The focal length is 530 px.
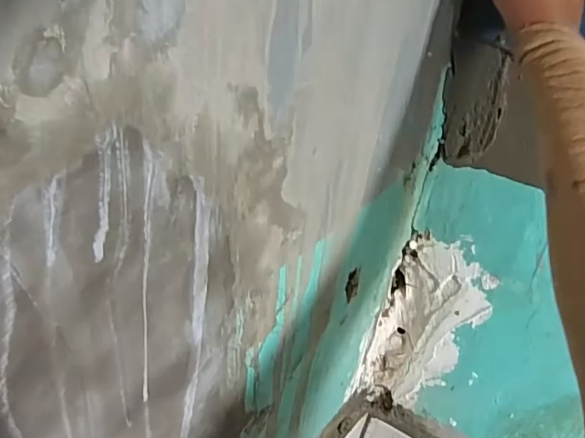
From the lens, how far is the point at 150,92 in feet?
0.576

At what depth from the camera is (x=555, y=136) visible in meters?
0.284

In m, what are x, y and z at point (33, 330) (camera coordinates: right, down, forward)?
(-0.092, 0.038, 0.167)

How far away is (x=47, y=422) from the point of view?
186mm

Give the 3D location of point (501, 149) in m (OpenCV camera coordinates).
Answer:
(0.189, -0.066, 0.450)

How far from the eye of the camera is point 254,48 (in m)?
0.214

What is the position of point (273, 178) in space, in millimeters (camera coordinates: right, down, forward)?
(-10, -21, 270)

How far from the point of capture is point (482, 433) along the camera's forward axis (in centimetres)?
58.1

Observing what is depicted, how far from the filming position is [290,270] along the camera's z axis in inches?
13.12

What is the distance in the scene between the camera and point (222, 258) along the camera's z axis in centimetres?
25.8

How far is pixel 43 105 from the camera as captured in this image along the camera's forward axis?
0.456ft

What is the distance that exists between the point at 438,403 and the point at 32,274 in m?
0.561

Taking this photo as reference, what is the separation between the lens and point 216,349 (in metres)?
0.288
